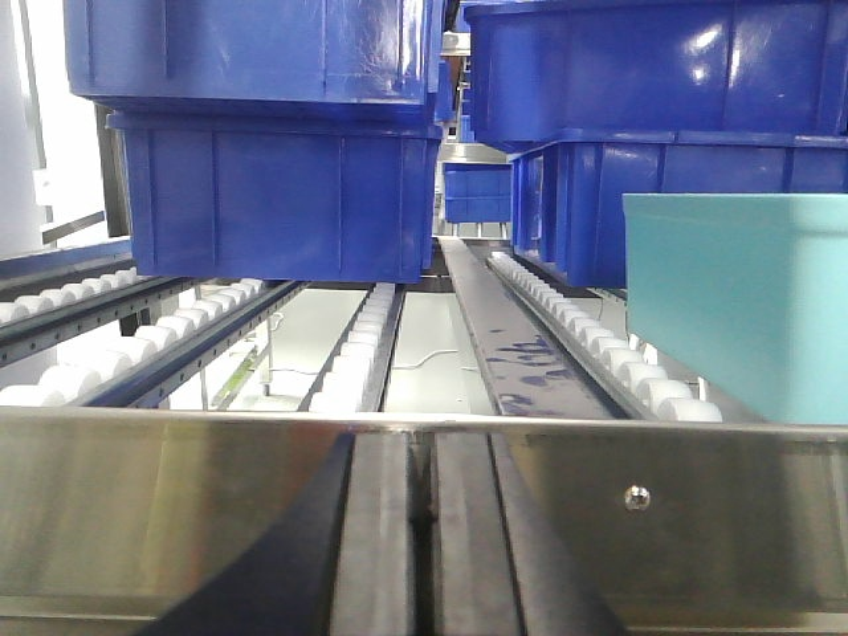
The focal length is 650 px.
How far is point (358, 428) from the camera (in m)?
0.22
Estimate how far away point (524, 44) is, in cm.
77.9
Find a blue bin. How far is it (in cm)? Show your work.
Location: (236, 198)
Opposite edges: (129, 194), (432, 203)
Size in pixels = sqrt((432 - 129)^2 + (203 - 194)^2) = 303 px
Physical size: about 32.0 cm
Depth = focal length * physical size / size in pixels = 650 * 32.0 / 303 = 68.6 cm
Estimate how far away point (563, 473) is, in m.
0.22
